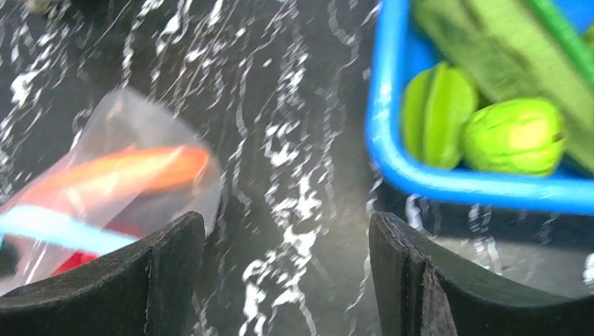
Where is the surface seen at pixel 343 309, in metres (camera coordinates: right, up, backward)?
(0.041, -0.123, -0.339)

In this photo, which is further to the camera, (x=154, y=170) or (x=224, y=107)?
(x=224, y=107)

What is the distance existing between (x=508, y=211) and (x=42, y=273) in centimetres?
33.8

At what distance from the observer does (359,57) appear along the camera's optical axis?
0.395 metres

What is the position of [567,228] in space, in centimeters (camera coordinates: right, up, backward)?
(22.8, -5.1, -32.4)

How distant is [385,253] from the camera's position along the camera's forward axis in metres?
0.119

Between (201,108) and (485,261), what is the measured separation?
0.997 feet

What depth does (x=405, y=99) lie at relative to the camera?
34.2cm

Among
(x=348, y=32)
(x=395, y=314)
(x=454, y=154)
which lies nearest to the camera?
(x=395, y=314)

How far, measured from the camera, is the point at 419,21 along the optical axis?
35.9 cm

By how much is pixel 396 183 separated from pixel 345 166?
134 millimetres

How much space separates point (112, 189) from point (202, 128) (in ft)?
0.627

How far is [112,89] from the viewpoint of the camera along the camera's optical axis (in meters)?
0.436

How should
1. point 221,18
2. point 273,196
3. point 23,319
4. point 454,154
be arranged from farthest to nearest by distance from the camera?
point 221,18
point 273,196
point 454,154
point 23,319

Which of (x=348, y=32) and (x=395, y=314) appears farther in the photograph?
(x=348, y=32)

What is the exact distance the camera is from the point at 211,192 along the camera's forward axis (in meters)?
0.279

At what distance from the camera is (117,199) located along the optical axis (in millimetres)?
220

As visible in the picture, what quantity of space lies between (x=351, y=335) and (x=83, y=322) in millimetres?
302

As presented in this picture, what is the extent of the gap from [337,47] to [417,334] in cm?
35.2

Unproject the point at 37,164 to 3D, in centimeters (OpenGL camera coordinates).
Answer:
(-27.7, 0.4, -42.8)

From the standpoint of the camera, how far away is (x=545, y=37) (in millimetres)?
309

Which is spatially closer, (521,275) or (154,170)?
(154,170)

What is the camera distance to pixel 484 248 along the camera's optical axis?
332mm
